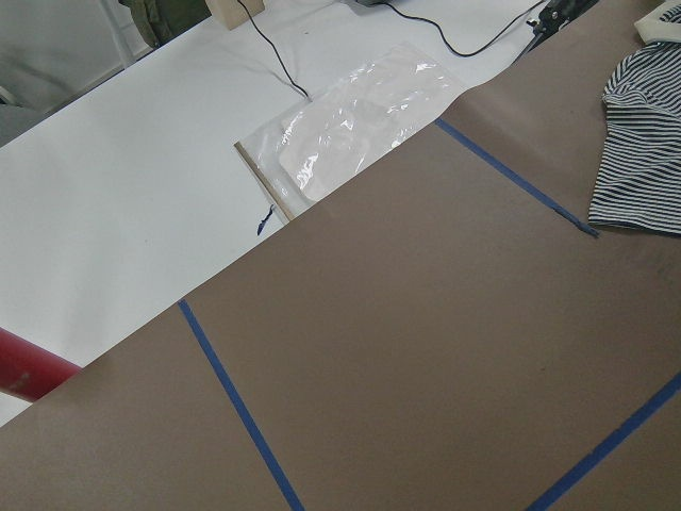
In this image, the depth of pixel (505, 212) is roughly 56.3 cm.
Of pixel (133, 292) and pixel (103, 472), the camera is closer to pixel (103, 472).
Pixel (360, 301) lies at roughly 54.7 cm from the camera.
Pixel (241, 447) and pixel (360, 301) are 19.3 cm apart.
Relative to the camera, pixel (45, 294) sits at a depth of 78.5 cm.
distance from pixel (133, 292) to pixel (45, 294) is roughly 15.9 cm
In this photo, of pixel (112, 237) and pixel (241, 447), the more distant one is pixel (112, 237).
